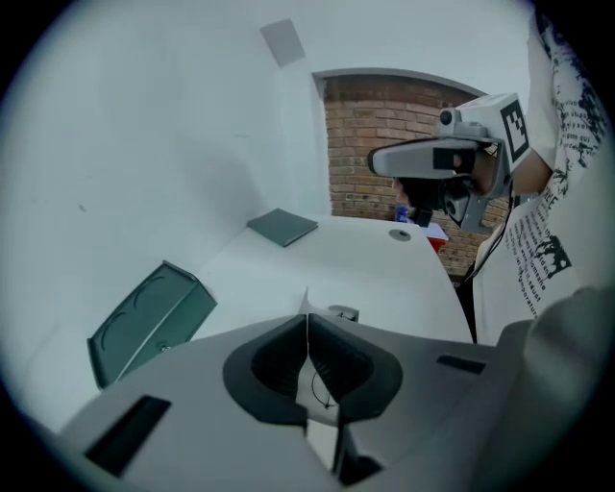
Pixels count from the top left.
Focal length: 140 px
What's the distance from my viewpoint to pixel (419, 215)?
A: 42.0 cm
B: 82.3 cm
B
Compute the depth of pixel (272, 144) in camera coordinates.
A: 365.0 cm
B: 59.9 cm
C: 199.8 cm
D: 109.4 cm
B
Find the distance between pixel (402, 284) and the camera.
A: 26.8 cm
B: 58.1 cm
A
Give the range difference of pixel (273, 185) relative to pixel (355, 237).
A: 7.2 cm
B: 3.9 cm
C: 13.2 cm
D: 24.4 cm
D
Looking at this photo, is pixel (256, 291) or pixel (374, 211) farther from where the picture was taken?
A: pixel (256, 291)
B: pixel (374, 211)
B
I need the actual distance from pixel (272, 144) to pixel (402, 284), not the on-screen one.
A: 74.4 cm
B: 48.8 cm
A
